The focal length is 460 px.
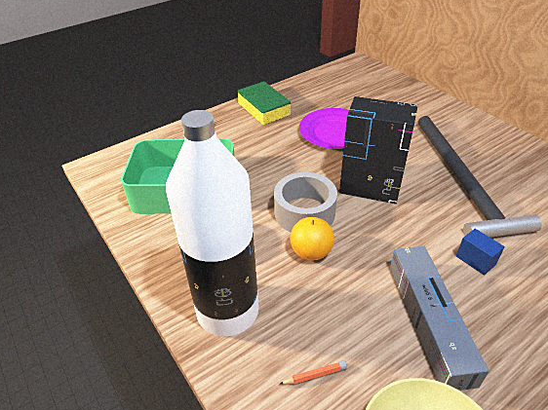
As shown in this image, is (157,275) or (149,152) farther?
(149,152)

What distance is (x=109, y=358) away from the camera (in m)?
1.251

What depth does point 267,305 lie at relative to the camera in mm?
639

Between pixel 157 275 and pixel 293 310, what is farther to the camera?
pixel 157 275

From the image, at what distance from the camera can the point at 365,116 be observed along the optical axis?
2.269 ft

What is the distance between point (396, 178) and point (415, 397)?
343mm

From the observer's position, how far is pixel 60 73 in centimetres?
251.2

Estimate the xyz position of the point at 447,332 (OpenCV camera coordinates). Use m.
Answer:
(0.207, 0.153, 0.558)

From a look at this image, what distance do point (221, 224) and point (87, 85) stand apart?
226.2 cm

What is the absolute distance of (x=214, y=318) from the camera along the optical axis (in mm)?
578

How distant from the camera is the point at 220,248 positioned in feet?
1.594

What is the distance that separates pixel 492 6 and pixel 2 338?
58.68 inches

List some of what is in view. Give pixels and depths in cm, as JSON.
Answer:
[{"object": "box", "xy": [438, 320], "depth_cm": 57.0}, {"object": "pencil", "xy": [316, 373], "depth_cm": 55.6}, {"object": "plate", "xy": [325, 128], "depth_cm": 94.7}, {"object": "block", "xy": [480, 251], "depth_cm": 65.6}]

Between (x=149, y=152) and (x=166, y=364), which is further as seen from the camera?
(x=166, y=364)

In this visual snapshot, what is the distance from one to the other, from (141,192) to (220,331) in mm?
280

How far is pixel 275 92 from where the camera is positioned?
1001mm

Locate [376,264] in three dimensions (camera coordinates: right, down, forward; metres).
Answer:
(0.153, 0.089, 0.689)

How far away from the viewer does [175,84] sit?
238.3cm
